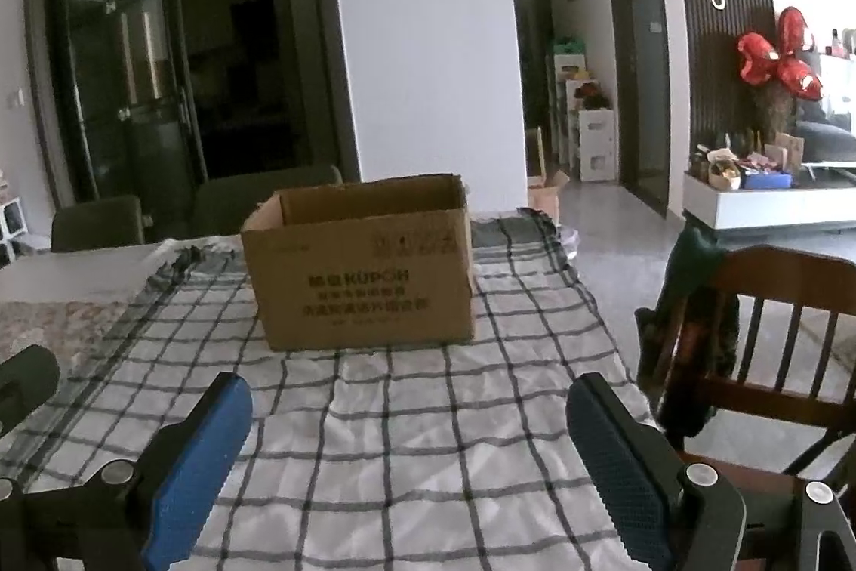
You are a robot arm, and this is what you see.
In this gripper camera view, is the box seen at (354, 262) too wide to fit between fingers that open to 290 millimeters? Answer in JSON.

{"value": false}

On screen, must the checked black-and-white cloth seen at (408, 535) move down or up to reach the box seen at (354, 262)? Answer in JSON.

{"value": "up"}

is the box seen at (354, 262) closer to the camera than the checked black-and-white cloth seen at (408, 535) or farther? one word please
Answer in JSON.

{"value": "farther"}

